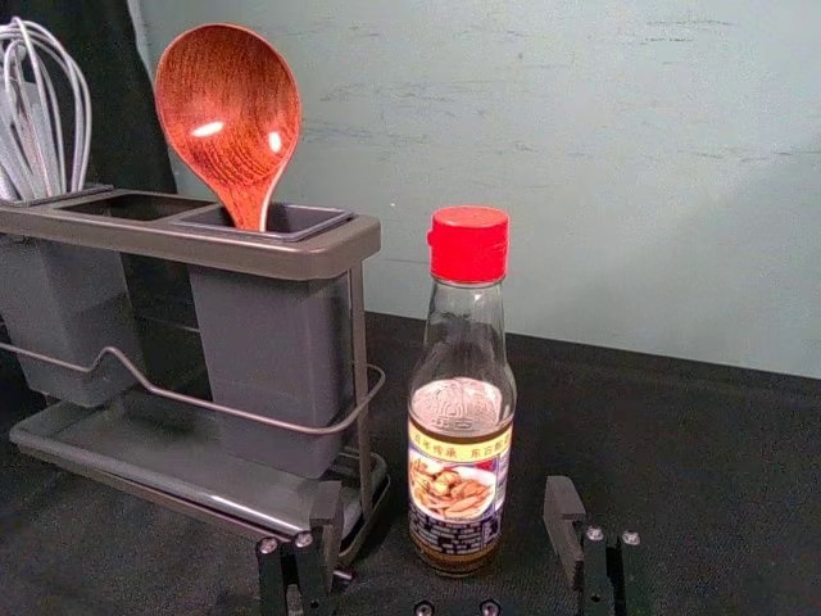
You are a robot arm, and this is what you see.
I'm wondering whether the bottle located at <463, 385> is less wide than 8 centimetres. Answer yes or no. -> Yes
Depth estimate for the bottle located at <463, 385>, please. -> Approximately 19.7 centimetres
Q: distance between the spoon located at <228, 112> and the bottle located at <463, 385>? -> Approximately 15.9 centimetres
